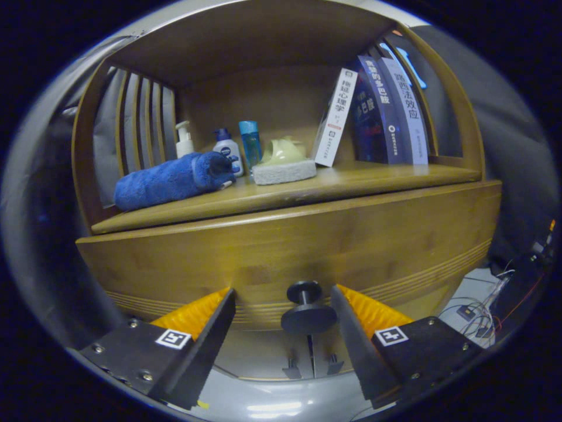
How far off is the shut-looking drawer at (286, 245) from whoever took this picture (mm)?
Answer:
133 mm, roughly.
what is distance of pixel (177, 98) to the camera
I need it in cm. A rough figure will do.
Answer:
Approximately 40 cm.
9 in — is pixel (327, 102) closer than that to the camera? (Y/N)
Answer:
N.
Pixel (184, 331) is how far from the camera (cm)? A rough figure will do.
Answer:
7 cm or so.
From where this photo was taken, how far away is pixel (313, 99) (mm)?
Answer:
Somewhere near 428 mm.
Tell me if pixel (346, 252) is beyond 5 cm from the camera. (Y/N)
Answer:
Y.
